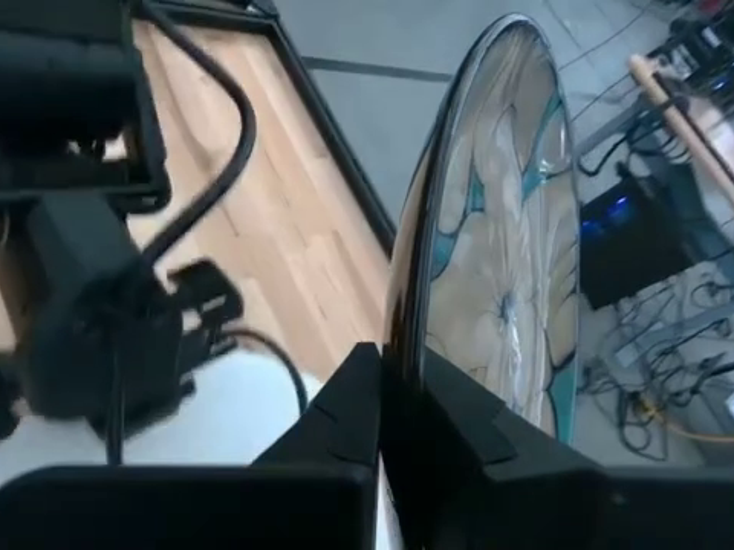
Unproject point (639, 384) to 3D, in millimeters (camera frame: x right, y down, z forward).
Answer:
(1287, 518, 2401)

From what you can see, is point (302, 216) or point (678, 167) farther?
point (678, 167)

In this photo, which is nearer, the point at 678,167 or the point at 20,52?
the point at 20,52

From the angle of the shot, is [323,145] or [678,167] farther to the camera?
[678,167]

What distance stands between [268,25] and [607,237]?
229.0 centimetres

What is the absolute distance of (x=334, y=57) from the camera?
2.382 metres

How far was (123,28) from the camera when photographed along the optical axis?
8.52 inches

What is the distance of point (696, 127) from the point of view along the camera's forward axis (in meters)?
2.190

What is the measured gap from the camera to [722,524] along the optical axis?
3.6cm

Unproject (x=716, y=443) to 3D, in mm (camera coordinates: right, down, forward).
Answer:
(1727, 839, 2526)

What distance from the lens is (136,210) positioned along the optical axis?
9.43 inches

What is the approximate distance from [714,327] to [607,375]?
0.835m

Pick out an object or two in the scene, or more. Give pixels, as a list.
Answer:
- round glass plate (506, 229)

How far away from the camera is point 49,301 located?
0.616 ft

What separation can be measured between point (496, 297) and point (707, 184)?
9.357ft

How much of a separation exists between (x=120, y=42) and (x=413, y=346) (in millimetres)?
210

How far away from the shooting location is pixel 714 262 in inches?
97.48

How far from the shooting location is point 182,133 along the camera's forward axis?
51.8 cm
